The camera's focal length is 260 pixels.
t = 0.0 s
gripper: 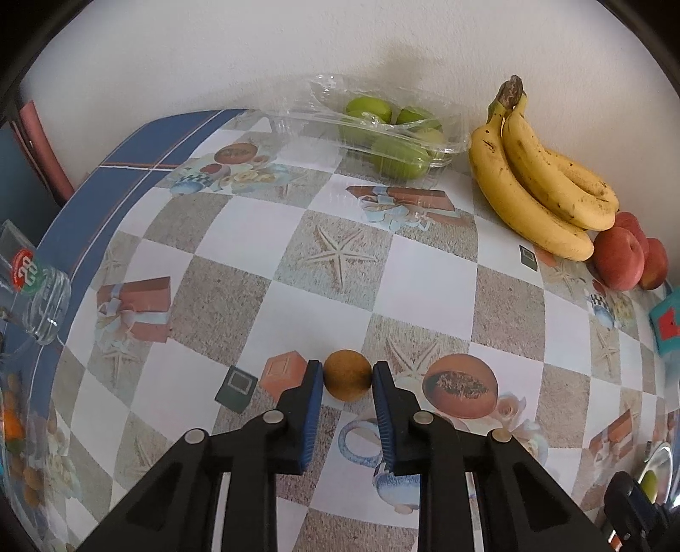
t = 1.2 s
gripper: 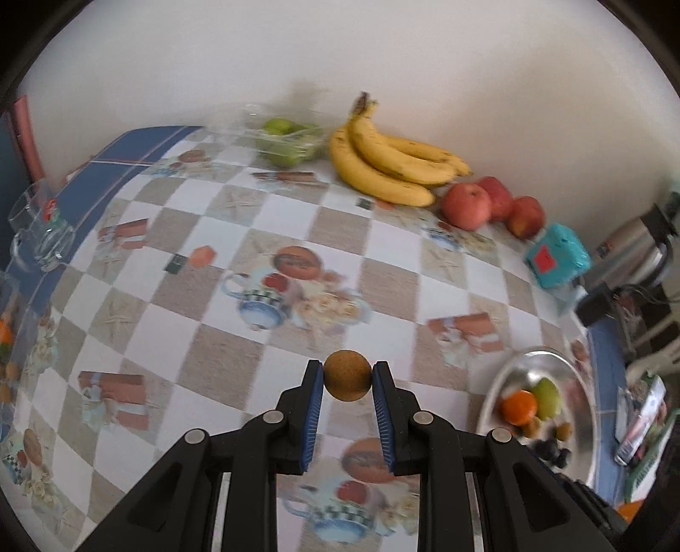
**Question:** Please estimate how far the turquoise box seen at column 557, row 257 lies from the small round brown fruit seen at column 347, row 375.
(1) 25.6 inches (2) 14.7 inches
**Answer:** (2) 14.7 inches

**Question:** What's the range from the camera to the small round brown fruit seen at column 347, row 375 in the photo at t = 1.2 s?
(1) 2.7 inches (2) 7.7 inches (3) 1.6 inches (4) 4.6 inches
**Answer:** (4) 4.6 inches

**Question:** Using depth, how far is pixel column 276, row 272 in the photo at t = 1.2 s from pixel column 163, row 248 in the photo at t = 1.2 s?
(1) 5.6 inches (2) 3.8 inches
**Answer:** (1) 5.6 inches

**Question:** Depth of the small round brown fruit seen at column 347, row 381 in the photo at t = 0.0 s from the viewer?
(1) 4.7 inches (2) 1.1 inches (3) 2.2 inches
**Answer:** (1) 4.7 inches

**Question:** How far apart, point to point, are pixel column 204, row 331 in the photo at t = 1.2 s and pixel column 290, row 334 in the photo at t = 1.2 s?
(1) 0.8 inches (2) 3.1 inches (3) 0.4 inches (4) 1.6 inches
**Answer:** (2) 3.1 inches

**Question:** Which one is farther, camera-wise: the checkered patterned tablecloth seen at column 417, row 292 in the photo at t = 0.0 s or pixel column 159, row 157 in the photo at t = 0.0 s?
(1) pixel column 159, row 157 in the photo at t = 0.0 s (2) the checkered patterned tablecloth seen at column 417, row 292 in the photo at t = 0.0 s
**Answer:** (1) pixel column 159, row 157 in the photo at t = 0.0 s

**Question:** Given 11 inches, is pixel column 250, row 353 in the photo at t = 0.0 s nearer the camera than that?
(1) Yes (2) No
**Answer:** (1) Yes

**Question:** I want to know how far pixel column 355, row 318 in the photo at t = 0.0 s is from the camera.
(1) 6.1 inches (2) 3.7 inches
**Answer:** (1) 6.1 inches

